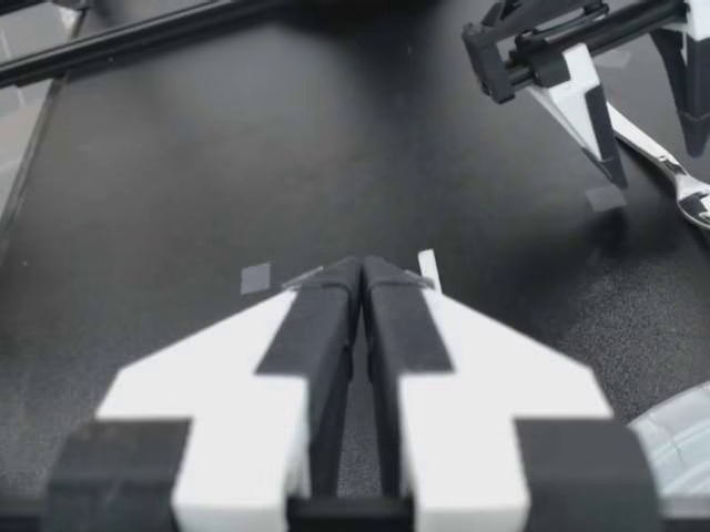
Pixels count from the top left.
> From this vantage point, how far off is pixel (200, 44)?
659 millimeters.
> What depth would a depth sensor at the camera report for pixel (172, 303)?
438 millimeters.
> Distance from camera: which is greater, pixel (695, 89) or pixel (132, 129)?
Pixel (132, 129).
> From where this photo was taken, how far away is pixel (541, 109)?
471 millimeters.
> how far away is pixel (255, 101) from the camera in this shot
567 millimeters.
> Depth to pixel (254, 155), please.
520 millimeters.
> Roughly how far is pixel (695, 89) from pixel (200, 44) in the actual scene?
468 millimeters.
